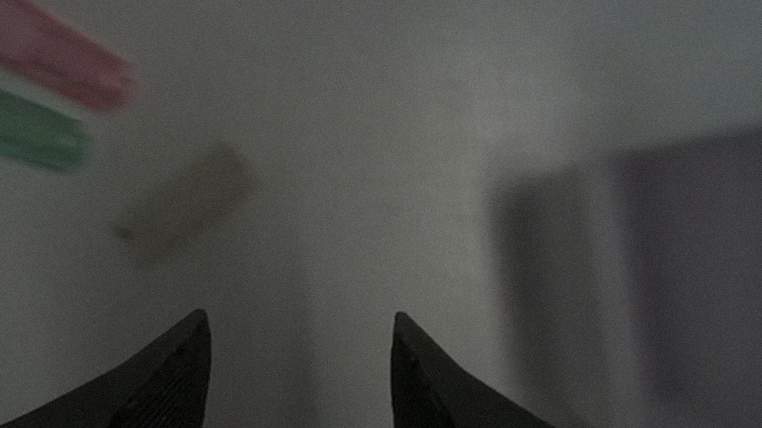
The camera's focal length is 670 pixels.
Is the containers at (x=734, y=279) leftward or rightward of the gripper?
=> It's right for the containers at (x=734, y=279).
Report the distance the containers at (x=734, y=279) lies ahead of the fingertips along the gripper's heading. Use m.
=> Looks like 0.065 meters.
